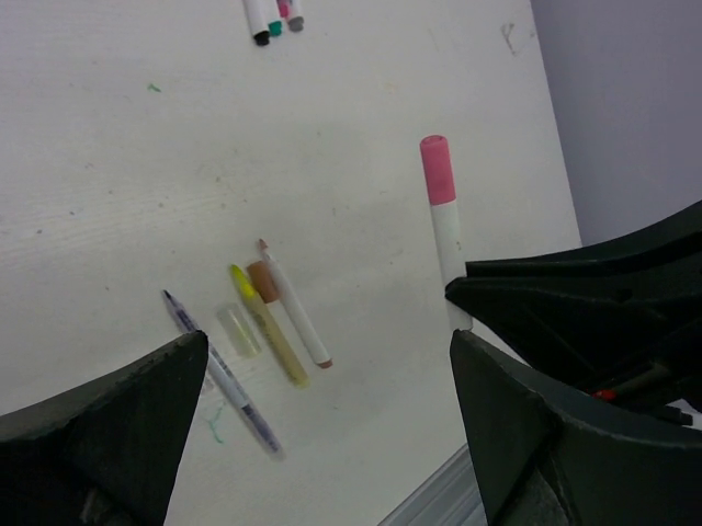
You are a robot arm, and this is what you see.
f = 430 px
Distance of pixel [396, 307] from the lens in cm?
39.8 cm.
What distance separates the blue-tipped pen @ [221, 378] from the camera in cm?
28.5 cm.
At what distance from the camera does pixel [624, 186] appear in cm?
65.0 cm.
Work out how far the pink cap @ [438, 171] is from the camera's viewpoint. Answer in cm.
18.8 cm.
Is the brown cap @ [264, 281] less than 22 cm away from where the picture was taken? (yes/no)
No.
